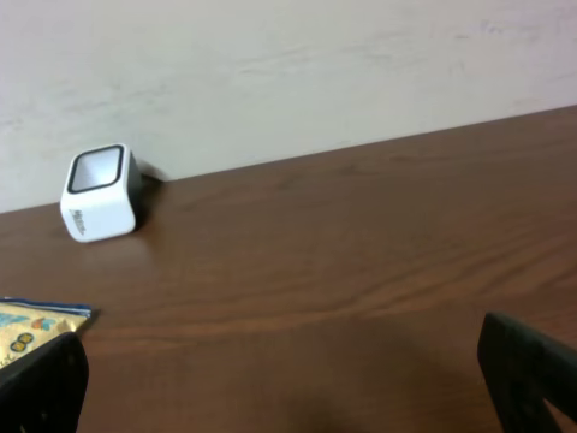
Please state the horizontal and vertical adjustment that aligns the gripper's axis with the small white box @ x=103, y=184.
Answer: 20.8 cm to the left, 9.4 cm down.
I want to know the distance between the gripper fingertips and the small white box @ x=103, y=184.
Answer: Approx. 44.2 cm.
